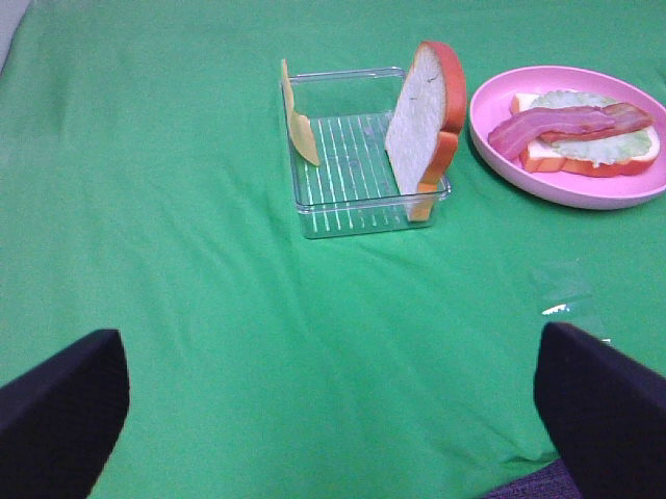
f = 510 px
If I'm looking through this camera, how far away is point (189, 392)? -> It's roughly 37.4 centimeters from the lens.
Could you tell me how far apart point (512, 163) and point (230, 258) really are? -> Roughly 29.1 centimeters.
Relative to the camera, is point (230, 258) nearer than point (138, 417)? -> no
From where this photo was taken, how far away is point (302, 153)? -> Looks like 51.8 centimeters.
